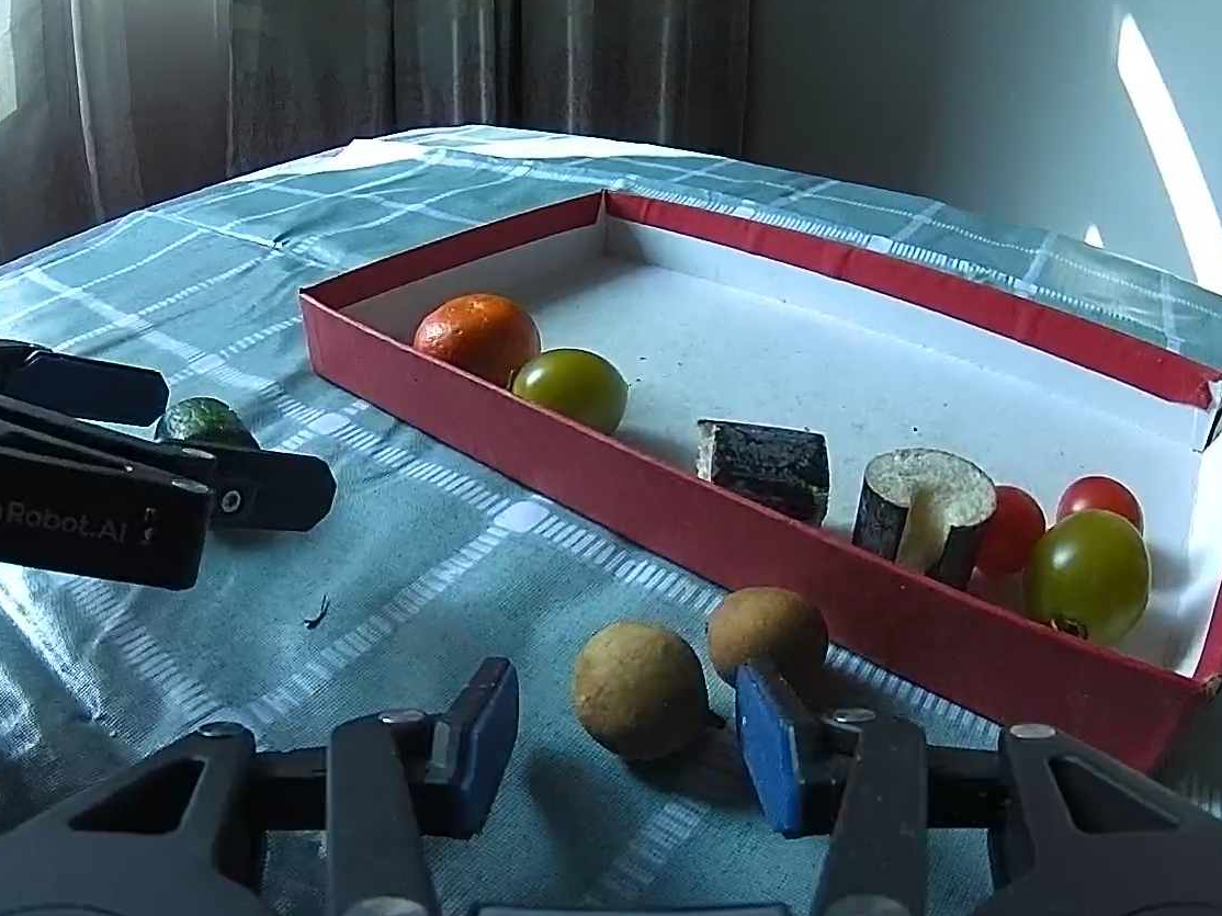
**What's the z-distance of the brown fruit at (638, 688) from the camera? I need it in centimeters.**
15.3 centimeters

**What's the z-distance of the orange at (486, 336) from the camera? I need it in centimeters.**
26.4 centimeters

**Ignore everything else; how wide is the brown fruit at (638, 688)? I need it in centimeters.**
2.6 centimeters

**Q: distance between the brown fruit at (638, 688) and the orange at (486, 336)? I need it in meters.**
0.149 meters

